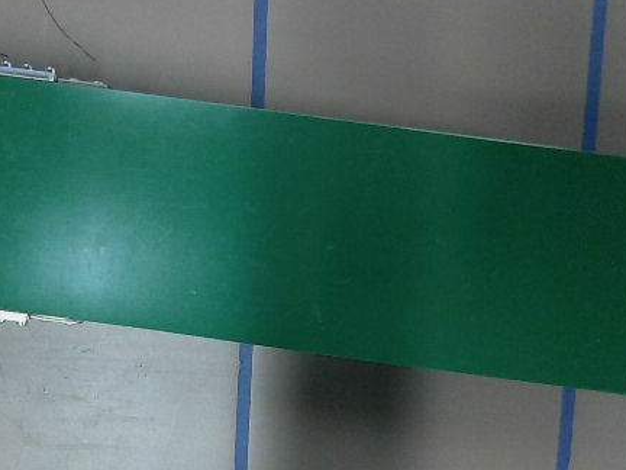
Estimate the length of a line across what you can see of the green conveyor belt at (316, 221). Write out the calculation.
Physical size ≈ 14.8 cm
Edge pixels: (300, 350), (330, 119)
Size in pixels = √((330 - 300)² + (350 - 119)²) = 233 px
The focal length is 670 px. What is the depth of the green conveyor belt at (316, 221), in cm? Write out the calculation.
Distance from the camera = focal length · physical size / size in pixels = 670 · 14.8 / 233 = 42.6 cm
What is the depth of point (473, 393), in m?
0.50
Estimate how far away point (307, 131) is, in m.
0.42
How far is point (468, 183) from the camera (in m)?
0.43
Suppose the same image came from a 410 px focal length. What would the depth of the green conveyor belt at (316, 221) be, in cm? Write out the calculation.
Distance from the camera = focal length · physical size / size in pixels = 410 · 14.8 / 233 = 26.0 cm
